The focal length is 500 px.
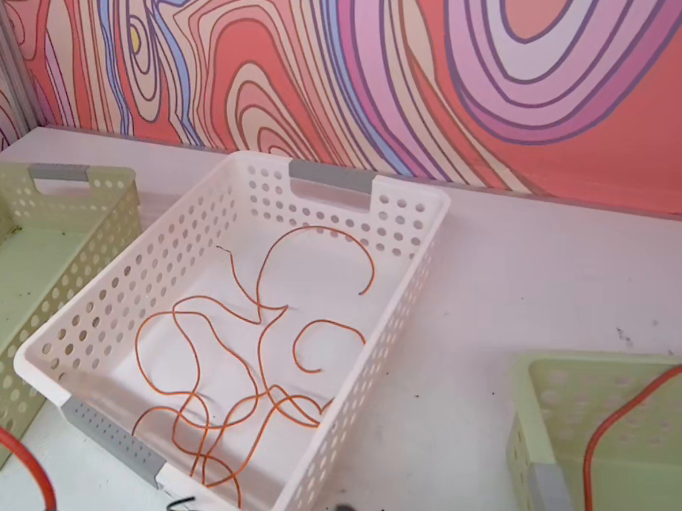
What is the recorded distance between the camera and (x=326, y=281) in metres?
0.474

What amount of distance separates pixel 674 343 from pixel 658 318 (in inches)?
0.92

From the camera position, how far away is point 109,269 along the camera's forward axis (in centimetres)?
36.5

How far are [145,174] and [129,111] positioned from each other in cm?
15.6

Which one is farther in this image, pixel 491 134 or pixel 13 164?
pixel 491 134

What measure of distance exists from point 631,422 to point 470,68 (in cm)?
34.6

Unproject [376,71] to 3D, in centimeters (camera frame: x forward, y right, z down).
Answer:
(59.4, 3.2, -19.3)

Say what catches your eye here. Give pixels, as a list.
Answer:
- white basket [348, 414]

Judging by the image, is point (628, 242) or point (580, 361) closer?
point (580, 361)

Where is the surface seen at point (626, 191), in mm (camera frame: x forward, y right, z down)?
(592, 261, -59)

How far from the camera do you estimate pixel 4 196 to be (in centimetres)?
51.4

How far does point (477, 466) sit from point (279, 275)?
213 millimetres

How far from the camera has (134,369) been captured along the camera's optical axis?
39.3 cm

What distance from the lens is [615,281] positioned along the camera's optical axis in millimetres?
492

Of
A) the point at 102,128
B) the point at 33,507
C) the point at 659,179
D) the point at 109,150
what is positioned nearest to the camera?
the point at 33,507

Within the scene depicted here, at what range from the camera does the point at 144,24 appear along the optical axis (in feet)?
2.100

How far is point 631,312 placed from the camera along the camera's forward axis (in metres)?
0.468

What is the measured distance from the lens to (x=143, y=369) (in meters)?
0.381
